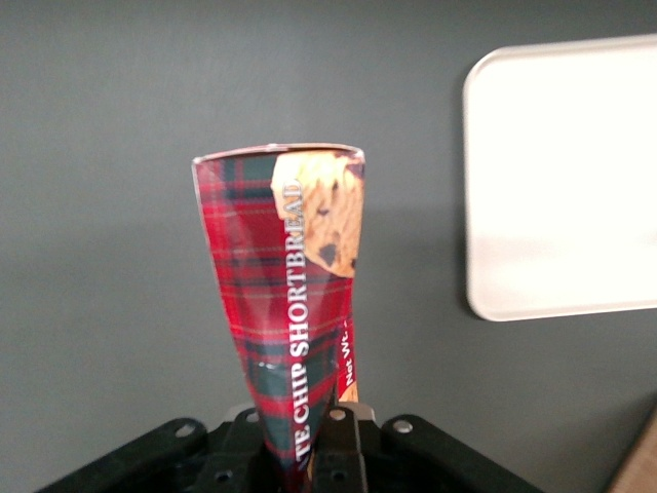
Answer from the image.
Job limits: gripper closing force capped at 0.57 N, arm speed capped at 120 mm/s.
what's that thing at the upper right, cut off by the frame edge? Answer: A flat white item with rounded corners, it looks like a tray or lid.
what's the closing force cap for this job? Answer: 0.57 N
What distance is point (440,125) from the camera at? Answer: 15.0 inches
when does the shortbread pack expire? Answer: Can't tell from the photo.
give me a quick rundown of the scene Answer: A black gripper at the bottom edge is at a red and green tartan shortbread pack with a cookie pictured on it. Behind it is a plain grey surface, with a pale, rounded-corner, tray-like item on the right. A bit of something brown shows in the bottom right corner.
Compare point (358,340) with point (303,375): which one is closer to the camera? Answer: Point (303,375)
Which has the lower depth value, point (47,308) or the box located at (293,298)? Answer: The box located at (293,298)
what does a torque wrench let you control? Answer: How tightly a fastener is turned.
